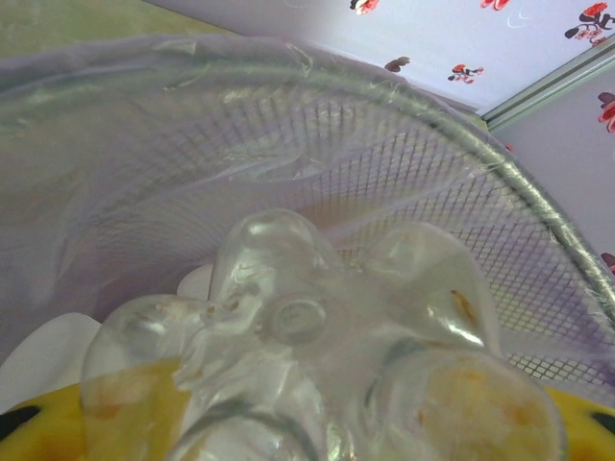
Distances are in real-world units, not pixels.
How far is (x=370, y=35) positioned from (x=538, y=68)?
35.2 cm

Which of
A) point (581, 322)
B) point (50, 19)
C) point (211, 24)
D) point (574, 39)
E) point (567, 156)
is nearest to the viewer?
point (581, 322)

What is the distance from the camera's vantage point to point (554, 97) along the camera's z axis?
0.71m

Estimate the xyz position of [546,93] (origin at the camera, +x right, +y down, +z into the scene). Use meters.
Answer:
(0.449, -0.257, 0.702)

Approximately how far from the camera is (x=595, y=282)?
0.14 m

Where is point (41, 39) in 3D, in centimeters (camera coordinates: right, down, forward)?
(-23.5, -16.9, 33.1)

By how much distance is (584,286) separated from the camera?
0.481 ft

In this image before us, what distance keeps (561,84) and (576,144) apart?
113 mm

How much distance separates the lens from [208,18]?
454 mm

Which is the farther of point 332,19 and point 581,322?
point 332,19

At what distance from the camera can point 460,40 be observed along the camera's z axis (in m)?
0.57

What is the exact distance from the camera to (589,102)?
2.174 ft

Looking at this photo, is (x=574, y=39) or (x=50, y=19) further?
(x=574, y=39)

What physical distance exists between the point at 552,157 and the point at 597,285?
0.69m

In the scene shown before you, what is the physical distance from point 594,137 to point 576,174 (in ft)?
0.22

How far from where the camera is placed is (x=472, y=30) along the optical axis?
21.68 inches

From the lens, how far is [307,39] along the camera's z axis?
0.52 meters

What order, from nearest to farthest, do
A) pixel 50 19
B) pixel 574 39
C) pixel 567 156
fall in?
pixel 50 19 → pixel 574 39 → pixel 567 156

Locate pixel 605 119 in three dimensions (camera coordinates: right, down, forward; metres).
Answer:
(0.514, -0.191, 0.644)

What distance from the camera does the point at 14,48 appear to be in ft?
1.04

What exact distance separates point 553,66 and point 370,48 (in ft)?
1.19

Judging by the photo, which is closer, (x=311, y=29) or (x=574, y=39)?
(x=311, y=29)

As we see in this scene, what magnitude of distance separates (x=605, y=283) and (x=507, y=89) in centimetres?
69.8
